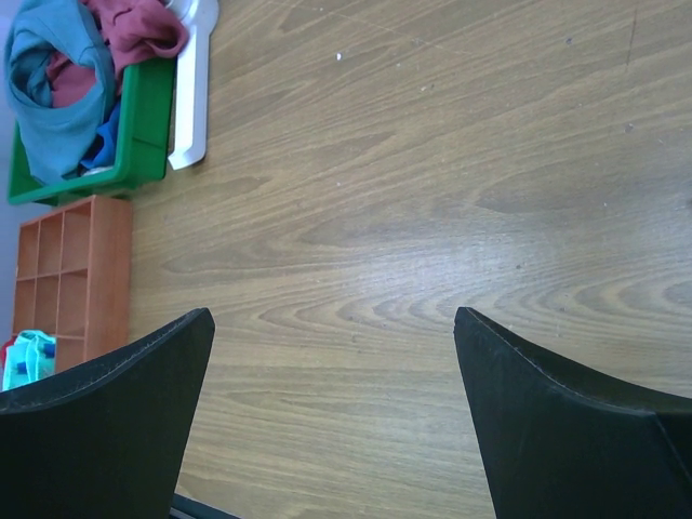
Taking 70 centimeters as the threshold, is the table at 454,162 beyond it from the camera? (Y/N)
If it isn't there, say "null".

N

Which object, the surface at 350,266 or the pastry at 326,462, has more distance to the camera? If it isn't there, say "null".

null

